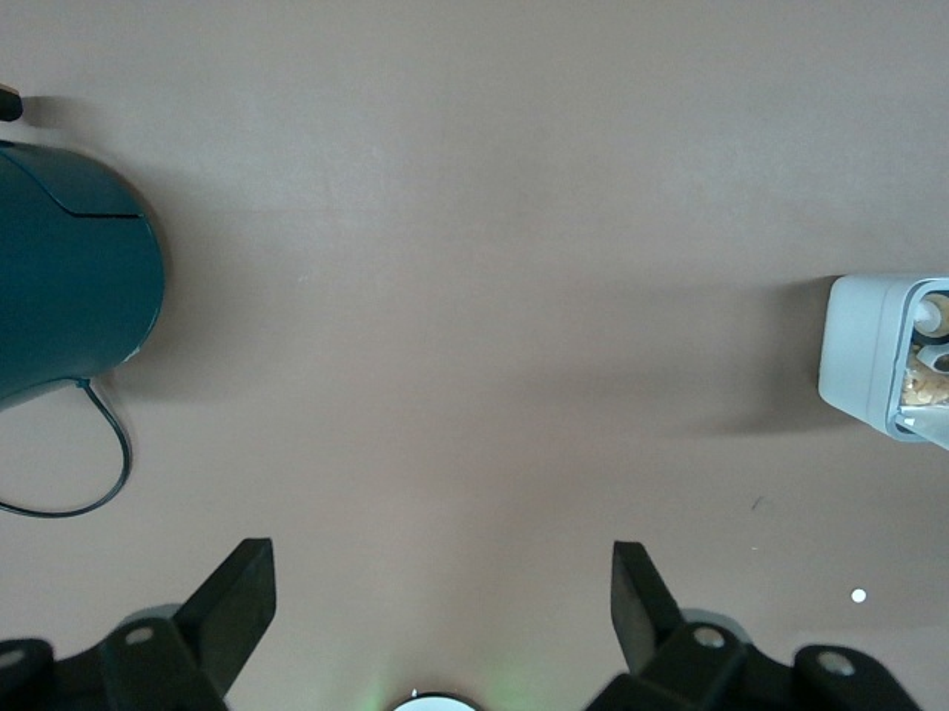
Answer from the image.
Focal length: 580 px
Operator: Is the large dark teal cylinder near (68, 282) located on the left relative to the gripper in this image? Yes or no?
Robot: Yes.
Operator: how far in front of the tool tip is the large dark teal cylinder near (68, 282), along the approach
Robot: 0.284 metres.
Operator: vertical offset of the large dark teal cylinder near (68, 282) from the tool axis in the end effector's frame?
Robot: 0.099 metres up.
